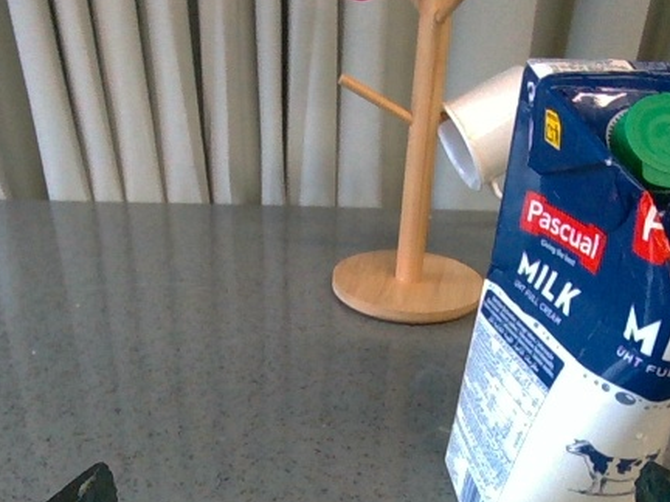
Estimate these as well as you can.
Is the gripper's horizontal pixel coordinate larger or smaller than the wooden mug tree located at 405,285's, when x is measured from the right edge of the camera image?
Answer:
larger
Which direction, right or left, in the camera's frame, would you tell someone to slide the cup located at 476,132 so it sits level with the gripper side to side?
Answer:
left
To reach the cup located at 476,132 from the image centre, should the gripper move away from or towards the image's right edge?
Answer:
towards
